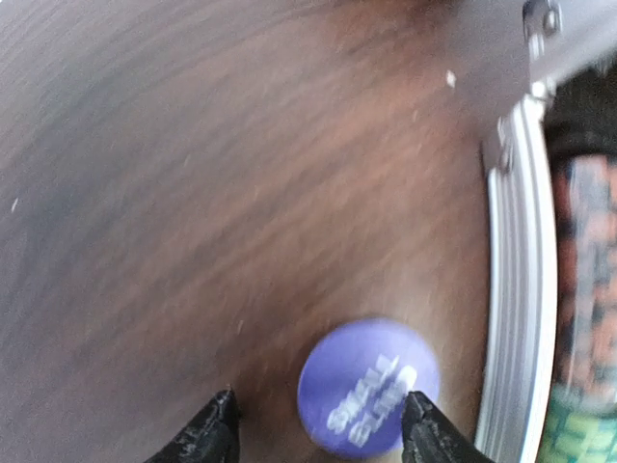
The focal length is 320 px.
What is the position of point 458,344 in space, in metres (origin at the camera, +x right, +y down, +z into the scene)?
(0.049, 0.036, 0.101)

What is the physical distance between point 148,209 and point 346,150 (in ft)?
0.239

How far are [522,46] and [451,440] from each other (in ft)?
0.555

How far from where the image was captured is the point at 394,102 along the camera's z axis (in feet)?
0.367

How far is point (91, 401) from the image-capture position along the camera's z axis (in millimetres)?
95

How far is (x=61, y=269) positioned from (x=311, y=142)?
0.110m

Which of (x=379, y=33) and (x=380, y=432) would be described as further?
(x=379, y=33)

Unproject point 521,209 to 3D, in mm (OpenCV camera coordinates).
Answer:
(61, -10, 84)

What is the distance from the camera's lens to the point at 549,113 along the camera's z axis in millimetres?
77

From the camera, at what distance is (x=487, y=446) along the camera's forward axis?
0.280 ft

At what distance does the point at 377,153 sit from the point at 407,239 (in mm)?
31

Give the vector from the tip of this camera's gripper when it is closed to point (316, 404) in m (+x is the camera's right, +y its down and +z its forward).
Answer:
(-0.001, -0.001, 0.002)

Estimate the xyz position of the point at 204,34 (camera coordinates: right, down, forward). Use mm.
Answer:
(-48, -89, 115)

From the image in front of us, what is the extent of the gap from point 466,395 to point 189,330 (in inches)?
3.90

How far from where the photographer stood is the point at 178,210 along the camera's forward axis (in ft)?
0.345

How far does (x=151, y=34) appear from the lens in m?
0.115

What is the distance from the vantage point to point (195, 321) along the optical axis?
0.100 m

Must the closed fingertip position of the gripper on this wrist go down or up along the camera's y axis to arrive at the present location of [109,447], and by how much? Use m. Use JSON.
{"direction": "down", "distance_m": 0.028}

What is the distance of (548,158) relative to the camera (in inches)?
3.22

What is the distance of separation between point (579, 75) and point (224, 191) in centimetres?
11.6

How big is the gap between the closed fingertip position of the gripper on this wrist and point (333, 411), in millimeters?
4

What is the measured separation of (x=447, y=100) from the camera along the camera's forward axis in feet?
0.370

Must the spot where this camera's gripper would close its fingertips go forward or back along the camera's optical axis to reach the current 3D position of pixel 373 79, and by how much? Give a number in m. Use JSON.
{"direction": "forward", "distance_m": 0.020}

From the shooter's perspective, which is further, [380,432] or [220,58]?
[220,58]
